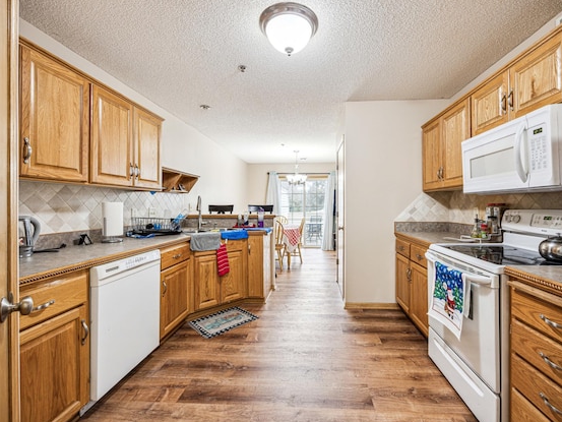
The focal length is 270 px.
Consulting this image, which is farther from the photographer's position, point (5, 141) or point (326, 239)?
point (326, 239)

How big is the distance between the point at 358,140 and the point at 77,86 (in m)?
2.54

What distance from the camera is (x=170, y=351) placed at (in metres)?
2.26

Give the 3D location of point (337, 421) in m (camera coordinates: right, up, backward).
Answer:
(0.32, -1.15, -1.47)

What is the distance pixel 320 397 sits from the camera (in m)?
1.66

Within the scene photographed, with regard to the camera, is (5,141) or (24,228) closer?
(5,141)

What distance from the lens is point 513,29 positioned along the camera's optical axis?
1.80m

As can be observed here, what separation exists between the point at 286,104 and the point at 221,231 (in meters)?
1.71

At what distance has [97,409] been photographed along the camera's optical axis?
1648 mm

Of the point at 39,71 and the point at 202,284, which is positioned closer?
the point at 39,71

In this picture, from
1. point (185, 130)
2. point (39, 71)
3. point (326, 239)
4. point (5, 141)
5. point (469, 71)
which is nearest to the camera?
point (5, 141)

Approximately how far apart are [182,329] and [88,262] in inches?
54.0

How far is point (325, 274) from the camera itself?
4.72 m

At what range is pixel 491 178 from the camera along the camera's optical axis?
177 cm

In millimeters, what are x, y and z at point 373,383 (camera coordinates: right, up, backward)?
(614, -1137, -1755)

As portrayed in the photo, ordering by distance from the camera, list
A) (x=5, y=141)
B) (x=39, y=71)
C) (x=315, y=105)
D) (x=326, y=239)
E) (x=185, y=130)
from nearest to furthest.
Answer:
(x=5, y=141) < (x=39, y=71) < (x=315, y=105) < (x=185, y=130) < (x=326, y=239)

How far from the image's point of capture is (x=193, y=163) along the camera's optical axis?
427 centimetres

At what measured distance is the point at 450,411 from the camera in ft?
4.88

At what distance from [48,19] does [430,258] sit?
3062mm

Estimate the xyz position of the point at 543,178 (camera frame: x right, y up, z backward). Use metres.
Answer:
(1.37, 0.17, -1.34)

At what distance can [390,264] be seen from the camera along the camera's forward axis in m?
3.07

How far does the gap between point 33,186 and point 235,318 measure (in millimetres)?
1989

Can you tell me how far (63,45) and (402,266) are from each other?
3.49 m
